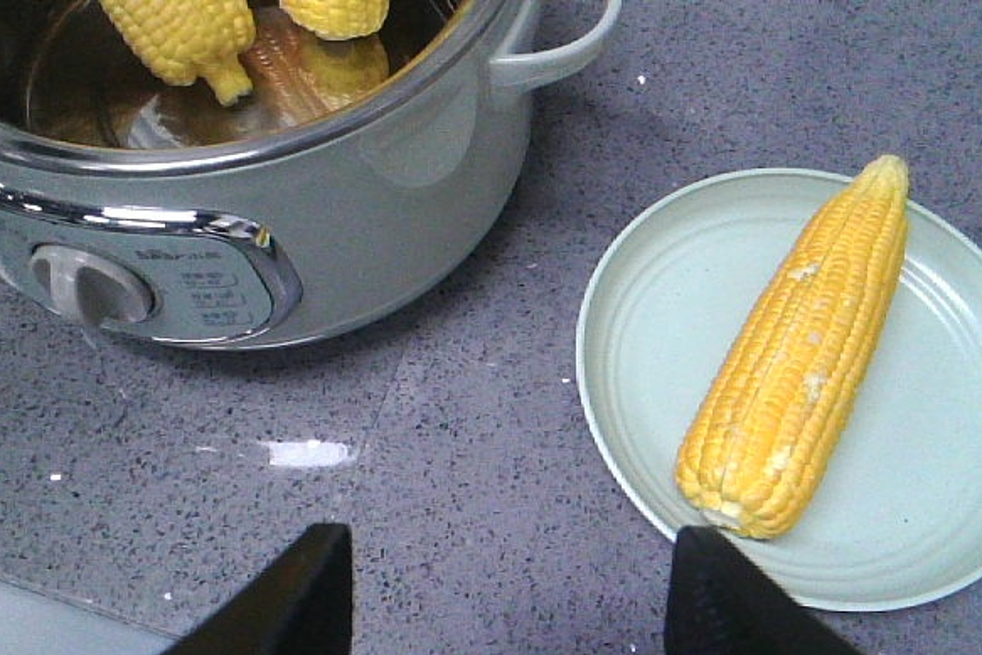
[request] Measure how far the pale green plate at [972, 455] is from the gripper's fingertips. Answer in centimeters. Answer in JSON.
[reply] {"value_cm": 29.6}
